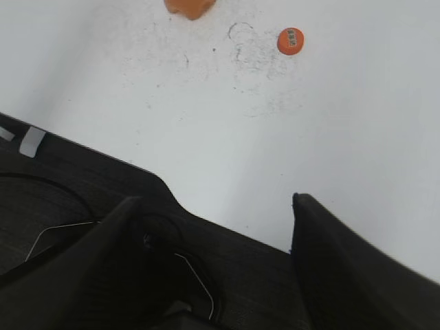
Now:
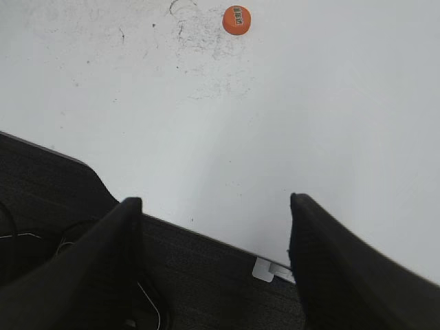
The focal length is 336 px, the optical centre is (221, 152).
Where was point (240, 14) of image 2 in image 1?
[294, 36]
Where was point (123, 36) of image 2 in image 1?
[187, 61]
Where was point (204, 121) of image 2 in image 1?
[259, 137]
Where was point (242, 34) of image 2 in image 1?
[295, 53]
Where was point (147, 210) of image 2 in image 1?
[210, 217]
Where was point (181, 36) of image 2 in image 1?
[238, 58]
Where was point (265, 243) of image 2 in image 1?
hidden
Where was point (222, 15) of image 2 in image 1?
[277, 37]
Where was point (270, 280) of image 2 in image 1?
hidden
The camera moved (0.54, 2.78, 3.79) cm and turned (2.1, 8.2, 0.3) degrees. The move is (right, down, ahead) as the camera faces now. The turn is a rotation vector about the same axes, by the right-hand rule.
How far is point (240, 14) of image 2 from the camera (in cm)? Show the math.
Match in image 1: (294, 36)
Lens distortion: small
With the camera's turn undone = (294, 36) rotated by (-2.1, -8.2, -0.3) degrees = (244, 52)
Parallax in y = 52 − 14 = 38 px
Pixels from centre = 52 − 152 = -100 px
Depth = (focal length × move down − pixels from centre × move ahead) / parallax = (336 × 2.78 − (-100) × 3.79) / 38 = (934.08 − (-379)) / 38 = 1313.08 / 38 = 34.6 cm
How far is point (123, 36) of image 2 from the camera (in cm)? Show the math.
Match in image 1: (187, 61)
Lens distortion: small
With the camera's turn undone = (187, 61) rotated by (-2.1, -8.2, -0.3) degrees = (137, 72)
Parallax in y = 72 − 36 = 36 px
Pixels from centre = 72 − 152 = -80 px
Depth = (focal length × move down − pixels from centre × move ahead) / parallax = (336 × 2.78 − (-80) × 3.79) / 36 = (934.08 − (-303.2)) / 36 = 1237.28 / 36 = 34.4 cm
